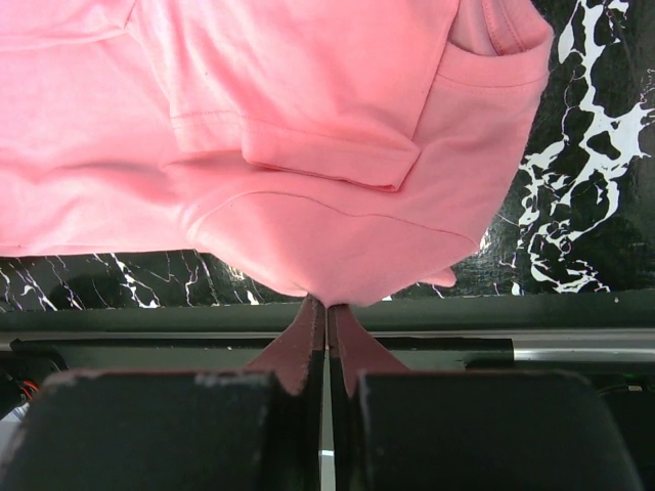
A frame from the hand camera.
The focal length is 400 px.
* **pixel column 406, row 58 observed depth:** 20.1 centimeters
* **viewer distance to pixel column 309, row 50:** 21.1 centimeters
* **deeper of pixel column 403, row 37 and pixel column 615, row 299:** pixel column 615, row 299
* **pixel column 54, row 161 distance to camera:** 29.0 centimeters
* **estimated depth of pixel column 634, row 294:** 23.7 centimeters
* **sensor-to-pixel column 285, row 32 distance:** 21.0 centimeters
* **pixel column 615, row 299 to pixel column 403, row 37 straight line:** 19.9 centimeters
